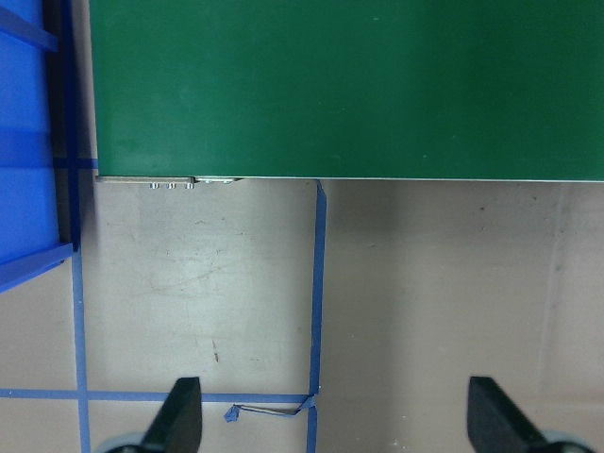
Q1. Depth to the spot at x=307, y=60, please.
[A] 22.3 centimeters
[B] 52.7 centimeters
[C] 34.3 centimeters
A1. [C] 34.3 centimeters

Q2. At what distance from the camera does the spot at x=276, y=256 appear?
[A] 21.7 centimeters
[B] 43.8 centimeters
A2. [B] 43.8 centimeters

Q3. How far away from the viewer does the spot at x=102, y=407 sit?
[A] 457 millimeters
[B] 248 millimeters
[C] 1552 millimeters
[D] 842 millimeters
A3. [A] 457 millimeters

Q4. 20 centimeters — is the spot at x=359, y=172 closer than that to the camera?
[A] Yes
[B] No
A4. [B] No

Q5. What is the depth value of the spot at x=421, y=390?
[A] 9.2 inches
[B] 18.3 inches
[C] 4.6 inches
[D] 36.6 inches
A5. [B] 18.3 inches

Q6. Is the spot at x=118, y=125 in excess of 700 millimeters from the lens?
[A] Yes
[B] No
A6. [B] No

